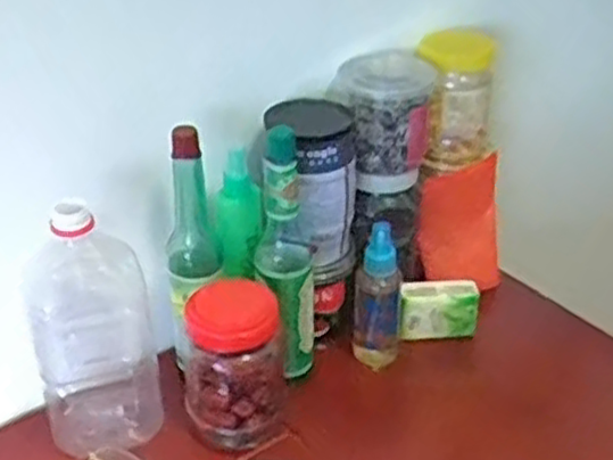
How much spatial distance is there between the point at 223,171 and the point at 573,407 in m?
0.40

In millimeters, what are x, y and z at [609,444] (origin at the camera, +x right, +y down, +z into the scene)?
(284, 201, 788)

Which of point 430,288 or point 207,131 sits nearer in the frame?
point 207,131

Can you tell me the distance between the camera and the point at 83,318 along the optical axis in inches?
25.61

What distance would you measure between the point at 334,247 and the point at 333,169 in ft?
0.26

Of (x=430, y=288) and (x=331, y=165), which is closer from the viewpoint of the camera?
(x=331, y=165)

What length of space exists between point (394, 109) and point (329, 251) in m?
0.14

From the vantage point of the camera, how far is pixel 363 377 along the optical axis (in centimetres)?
78.0

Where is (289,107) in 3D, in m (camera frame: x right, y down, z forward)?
(-0.015, -0.104, 0.707)

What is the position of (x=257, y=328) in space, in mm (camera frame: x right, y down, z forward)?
(-37, 75, 633)

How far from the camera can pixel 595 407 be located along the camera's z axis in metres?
0.78

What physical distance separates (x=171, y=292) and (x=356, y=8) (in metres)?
0.75

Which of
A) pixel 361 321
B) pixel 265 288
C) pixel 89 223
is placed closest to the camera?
pixel 89 223

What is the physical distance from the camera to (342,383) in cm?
77.9

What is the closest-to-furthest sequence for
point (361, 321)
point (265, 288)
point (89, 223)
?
point (89, 223), point (265, 288), point (361, 321)

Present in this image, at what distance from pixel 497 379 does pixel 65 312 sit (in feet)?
1.36

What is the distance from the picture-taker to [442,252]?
32.66 inches

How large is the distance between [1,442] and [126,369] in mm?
123

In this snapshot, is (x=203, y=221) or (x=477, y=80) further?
(x=477, y=80)

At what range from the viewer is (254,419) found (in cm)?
65.6

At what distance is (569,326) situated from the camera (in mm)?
799

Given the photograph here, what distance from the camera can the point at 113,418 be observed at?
25.75 inches

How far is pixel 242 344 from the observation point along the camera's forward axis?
0.63 metres
